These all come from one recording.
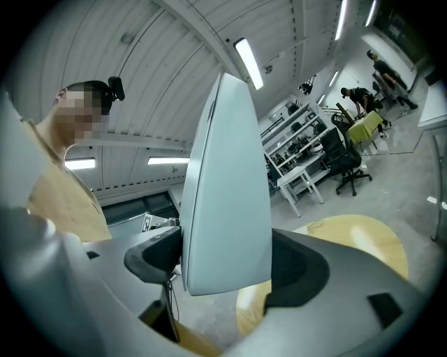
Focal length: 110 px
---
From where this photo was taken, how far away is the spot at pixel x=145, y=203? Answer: ~10.8 feet
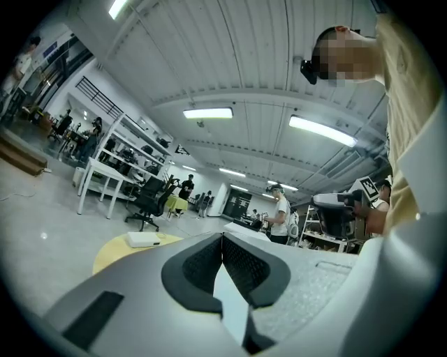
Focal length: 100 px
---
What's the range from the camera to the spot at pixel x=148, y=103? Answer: ~7.8 feet
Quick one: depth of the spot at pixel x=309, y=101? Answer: ~3.7 feet
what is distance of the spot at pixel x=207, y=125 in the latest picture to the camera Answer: ~9.8 feet
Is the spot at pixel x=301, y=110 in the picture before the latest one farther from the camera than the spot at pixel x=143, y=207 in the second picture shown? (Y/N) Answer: Y
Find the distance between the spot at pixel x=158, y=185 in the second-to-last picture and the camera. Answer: ~11.9 feet
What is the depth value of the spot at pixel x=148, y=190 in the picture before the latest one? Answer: ~10.6 feet
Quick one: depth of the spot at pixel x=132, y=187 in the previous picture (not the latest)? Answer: ~9.2 feet
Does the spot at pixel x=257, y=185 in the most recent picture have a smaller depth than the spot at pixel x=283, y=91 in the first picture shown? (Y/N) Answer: N
